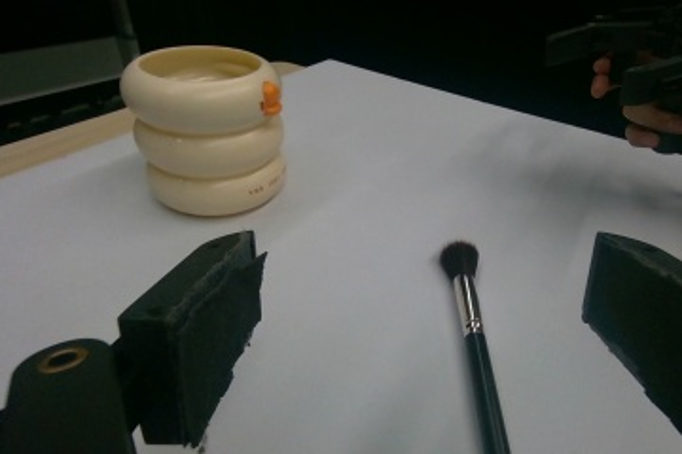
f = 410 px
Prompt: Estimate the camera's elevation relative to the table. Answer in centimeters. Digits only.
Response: 19.8

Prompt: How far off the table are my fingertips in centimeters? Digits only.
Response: 12.3

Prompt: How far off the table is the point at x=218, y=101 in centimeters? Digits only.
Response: 9.1

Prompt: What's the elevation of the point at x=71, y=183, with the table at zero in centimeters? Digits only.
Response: 0.0

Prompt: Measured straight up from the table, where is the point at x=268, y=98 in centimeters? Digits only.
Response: 8.8

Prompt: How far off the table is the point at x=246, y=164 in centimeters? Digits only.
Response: 4.4

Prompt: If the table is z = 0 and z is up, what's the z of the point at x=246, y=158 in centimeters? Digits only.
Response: 5.0

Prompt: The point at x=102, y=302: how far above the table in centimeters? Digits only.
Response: 0.0

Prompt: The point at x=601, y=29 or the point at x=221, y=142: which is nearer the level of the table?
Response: point at x=221, y=142

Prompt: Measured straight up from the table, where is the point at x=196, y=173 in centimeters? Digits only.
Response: 4.2

